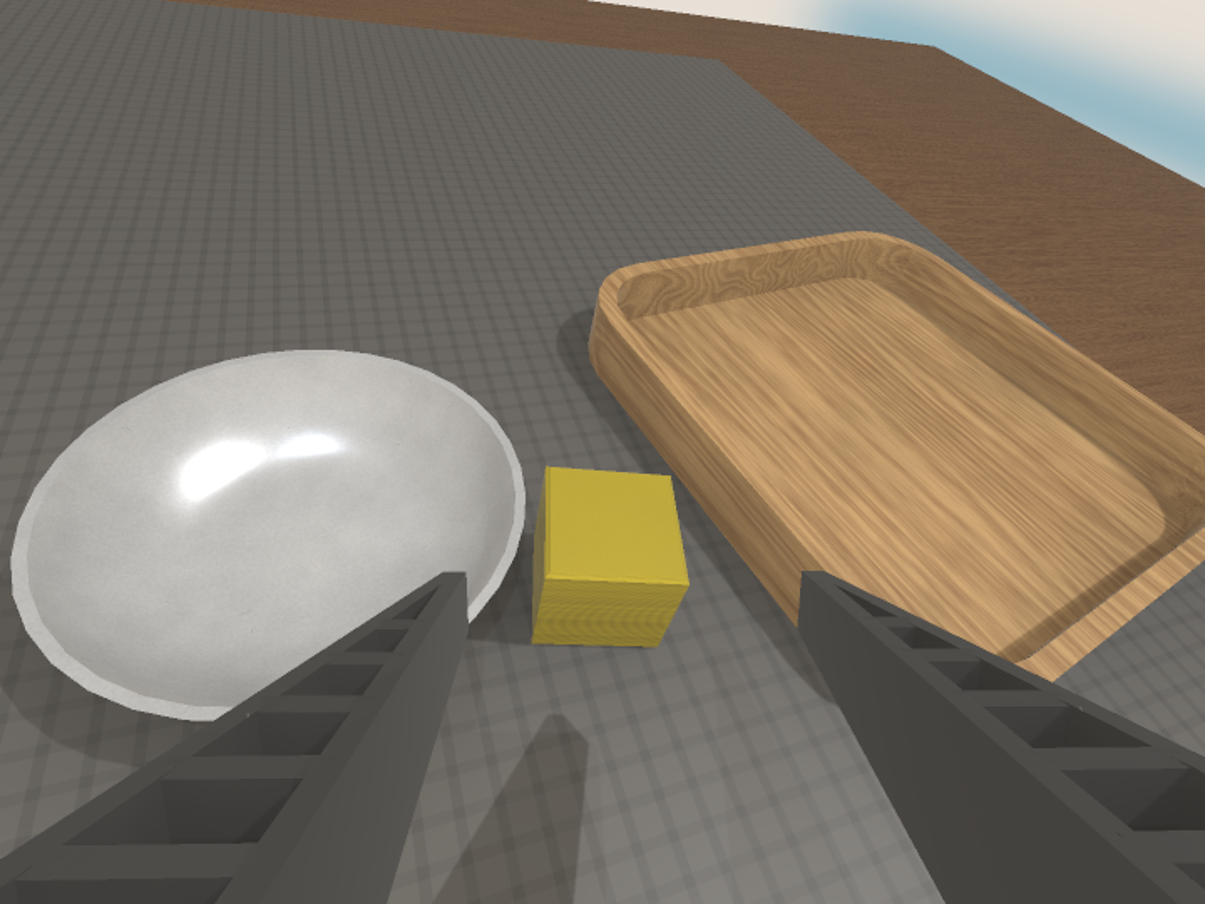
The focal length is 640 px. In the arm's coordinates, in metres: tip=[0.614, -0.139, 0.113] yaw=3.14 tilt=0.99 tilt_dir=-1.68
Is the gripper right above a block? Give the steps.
Block: pixel (606, 558)
Going straight down, the gripper lands at: (581, 730)
Offset right in the picture ≈ 0.001 m
Offset up in the picture ≈ 0.031 m
Picture right, in the arm's axes = (cos(yaw), sin(yaw)) = (cos(3.14), sin(3.14)) = (-1.000, 0.002)
Picture up, in the arm's axes = (-sin(yaw), cos(yaw)) = (-0.002, -1.000)
Move = offset right * picture right + offset up * picture up = 0.001 * (-1.000, 0.002) + 0.031 * (-0.002, -1.000) = (-0.001, -0.031) m
Target = tip + move = (0.614, -0.139) + (-0.001, -0.031) = (0.613, -0.170) m
Distance to move = sqrt((-0.001)^2 + (-0.031)^2) = 0.031 m
Lined up (within 0.02 m)? 0.031 >= 0.02, so no
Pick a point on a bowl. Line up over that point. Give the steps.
Bowl: pixel (258, 523)
Going straight down, the gripper lands at: (581, 730)
Offset right in the picture ≈ -0.105 m
Offset up in the picture ≈ 0.058 m
Picture right, in the arm's axes = (cos(yaw), sin(yaw)) = (cos(3.14), sin(3.14)) = (-1.000, 0.002)
Picture up, in the arm's axes = (-sin(yaw), cos(yaw)) = (-0.002, -1.000)
Move = offset right * picture right + offset up * picture up = -0.105 * (-1.000, 0.002) + 0.058 * (-0.002, -1.000) = (0.105, -0.058) m
Target = tip + move = (0.614, -0.139) + (0.105, -0.058) = (0.719, -0.197) m
Distance to move = sqrt(0.105^2 + (-0.058)^2) = 0.120 m
Lined up before moving (within 0.02 m)? 0.120 >= 0.02, so no
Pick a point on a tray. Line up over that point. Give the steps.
Tray: pixel (906, 439)
Going straight down, the gripper lands at: (581, 730)
Offset right in the picture ≈ 0.149 m
Offset up in the picture ≈ 0.135 m
Picture right, in the arm's axes = (cos(yaw), sin(yaw)) = (cos(3.14), sin(3.14)) = (-1.000, 0.002)
Picture up, in the arm's axes = (-sin(yaw), cos(yaw)) = (-0.002, -1.000)
Move = offset right * picture right + offset up * picture up = 0.149 * (-1.000, 0.002) + 0.135 * (-0.002, -1.000) = (-0.149, -0.135) m
Target = tip + move = (0.614, -0.139) + (-0.149, -0.135) = (0.465, -0.274) m
Distance to move = sqrt((-0.149)^2 + (-0.135)^2) = 0.201 m
Lined up before moving (within 0.02 m)? 0.201 >= 0.02, so no
